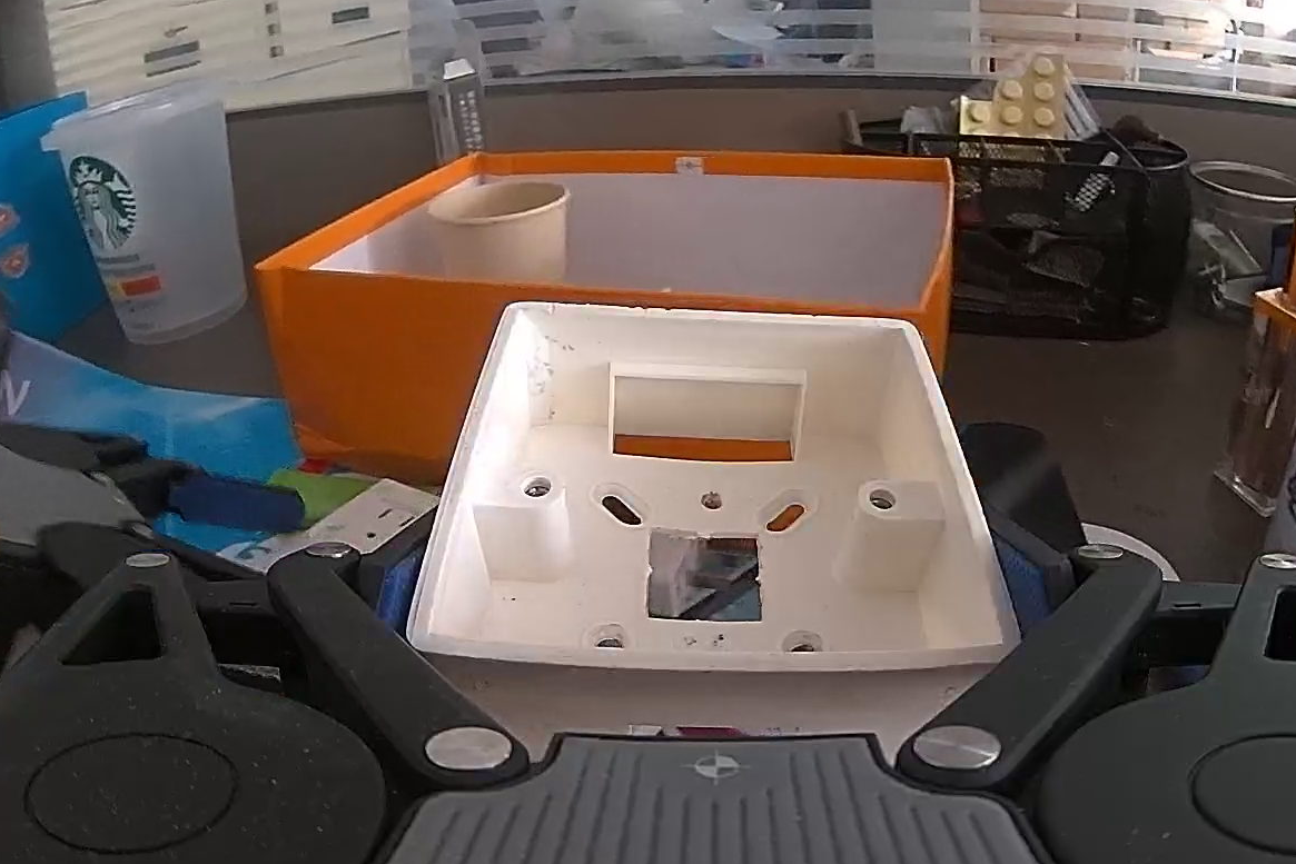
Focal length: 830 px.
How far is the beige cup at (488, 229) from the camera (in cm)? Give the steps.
Real span ≈ 7.0 cm
Edges: (428, 227), (567, 232)
Span in the image = √((567 - 428)² + (232 - 227)²) = 139 px
Depth = focal length · real span / span in the image = 830 · 7.0 / 139 = 41.8 cm
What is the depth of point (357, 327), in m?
0.32
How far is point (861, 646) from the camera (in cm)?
11.3
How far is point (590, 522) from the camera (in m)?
0.13
